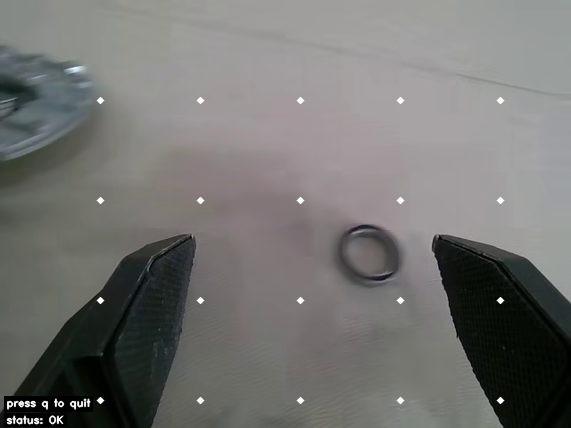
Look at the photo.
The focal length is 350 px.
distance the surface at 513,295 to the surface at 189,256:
75 mm.
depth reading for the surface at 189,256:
93 mm.
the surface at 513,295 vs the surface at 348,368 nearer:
The surface at 513,295.
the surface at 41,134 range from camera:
112 mm.
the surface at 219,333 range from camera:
96 mm.
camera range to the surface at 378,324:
104 mm.
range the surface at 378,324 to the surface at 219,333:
46 mm.
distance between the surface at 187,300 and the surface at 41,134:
73 mm.
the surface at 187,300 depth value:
98 mm.
